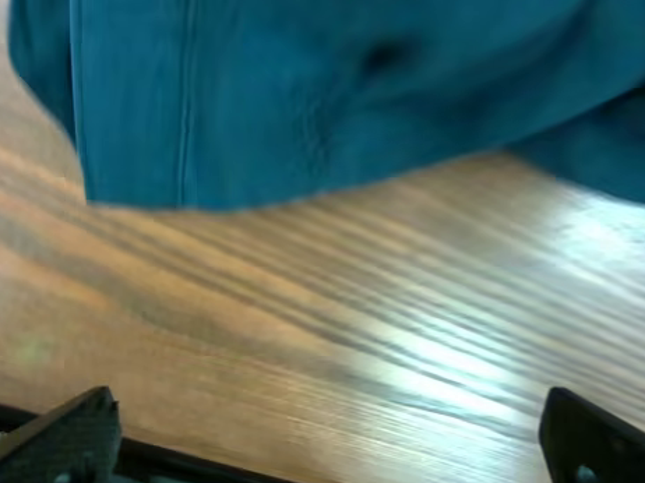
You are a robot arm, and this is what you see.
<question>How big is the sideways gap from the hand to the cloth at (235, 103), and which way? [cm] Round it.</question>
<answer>Close to 4 cm left.</answer>
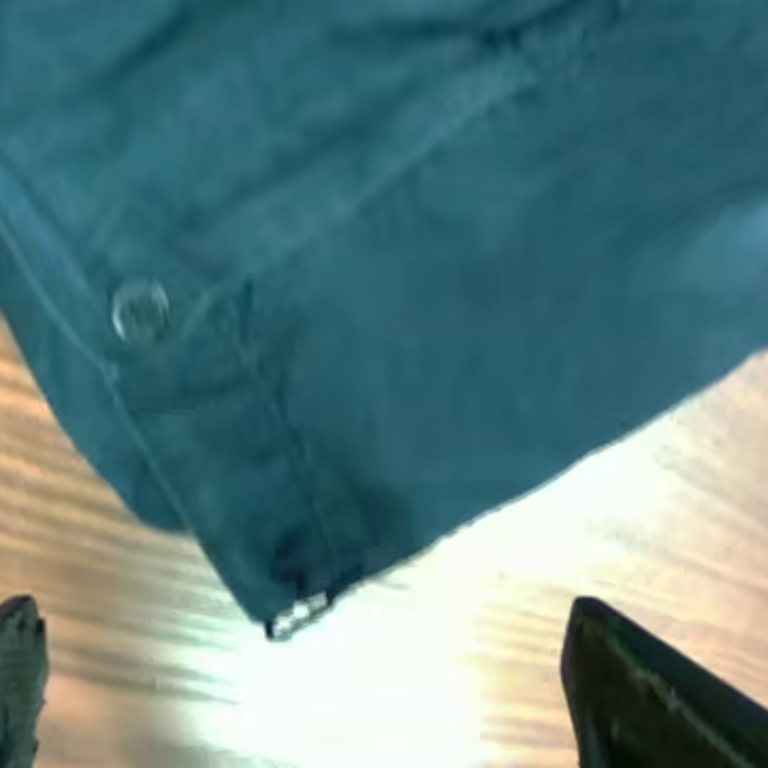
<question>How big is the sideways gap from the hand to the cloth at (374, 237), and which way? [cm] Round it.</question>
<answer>Close to 2 cm right.</answer>
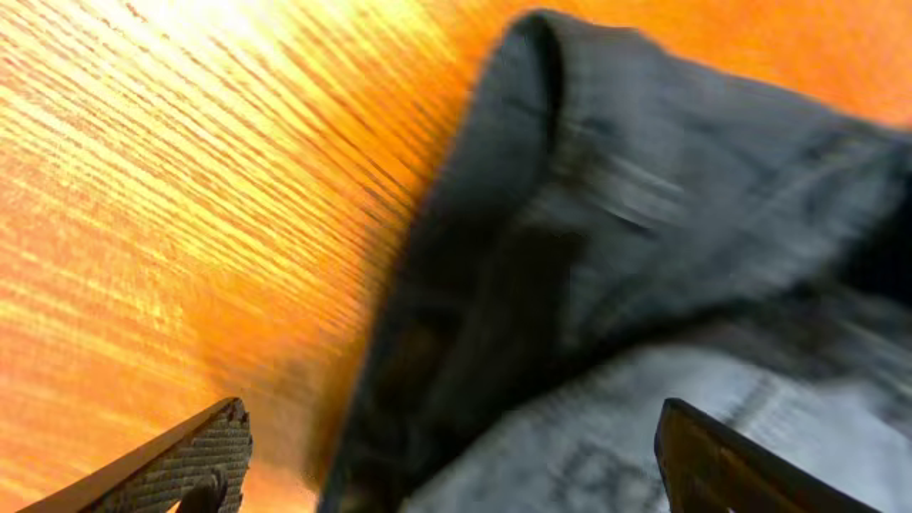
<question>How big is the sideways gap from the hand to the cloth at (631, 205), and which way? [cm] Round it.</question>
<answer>Close to 5 cm right.</answer>
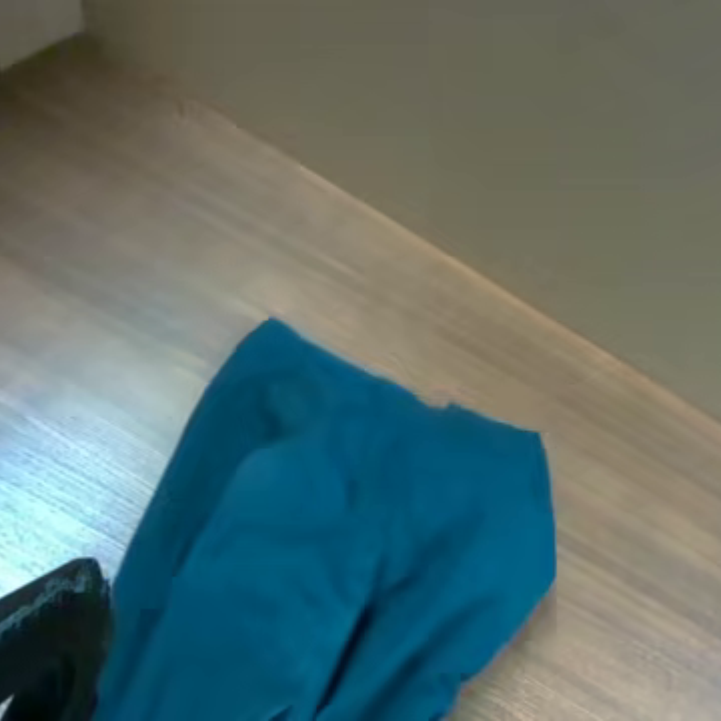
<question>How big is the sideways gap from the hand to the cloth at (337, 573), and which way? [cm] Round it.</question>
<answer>Close to 7 cm left.</answer>
